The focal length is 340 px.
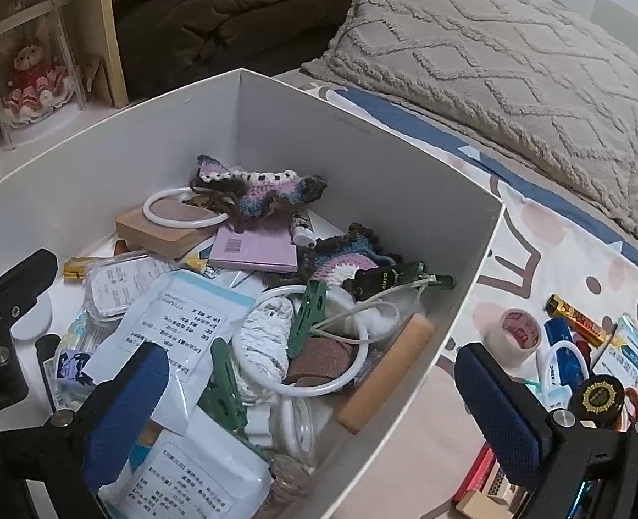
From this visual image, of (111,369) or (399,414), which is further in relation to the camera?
(111,369)

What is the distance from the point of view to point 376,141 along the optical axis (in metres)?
0.247

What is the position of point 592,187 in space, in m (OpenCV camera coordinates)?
(0.470, -0.119, 0.434)

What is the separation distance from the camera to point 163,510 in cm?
12.8

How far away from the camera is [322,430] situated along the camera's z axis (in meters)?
0.179

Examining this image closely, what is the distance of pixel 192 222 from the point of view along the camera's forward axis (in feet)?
0.823

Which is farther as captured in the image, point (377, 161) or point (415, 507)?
point (377, 161)

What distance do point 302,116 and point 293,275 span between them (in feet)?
0.449

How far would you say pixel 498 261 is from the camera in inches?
12.88

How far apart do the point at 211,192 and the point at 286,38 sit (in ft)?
1.274

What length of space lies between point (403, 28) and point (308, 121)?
1.361ft

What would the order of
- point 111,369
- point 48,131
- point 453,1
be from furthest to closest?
point 453,1
point 48,131
point 111,369

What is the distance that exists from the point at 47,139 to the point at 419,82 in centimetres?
62.4

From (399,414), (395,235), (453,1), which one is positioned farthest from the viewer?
(453,1)

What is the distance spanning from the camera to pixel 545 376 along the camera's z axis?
0.234 m

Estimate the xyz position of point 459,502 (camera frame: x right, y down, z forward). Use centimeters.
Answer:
(9.4, 16.3, 17.0)

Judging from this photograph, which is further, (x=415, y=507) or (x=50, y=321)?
(x=50, y=321)

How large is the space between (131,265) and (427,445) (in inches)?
10.06

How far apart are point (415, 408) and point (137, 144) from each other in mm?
300

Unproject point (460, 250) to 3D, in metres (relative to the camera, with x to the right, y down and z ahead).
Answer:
(0.110, -0.006, 0.248)

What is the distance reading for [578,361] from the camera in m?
0.232

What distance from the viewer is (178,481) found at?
136 millimetres

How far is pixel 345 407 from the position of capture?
0.167m
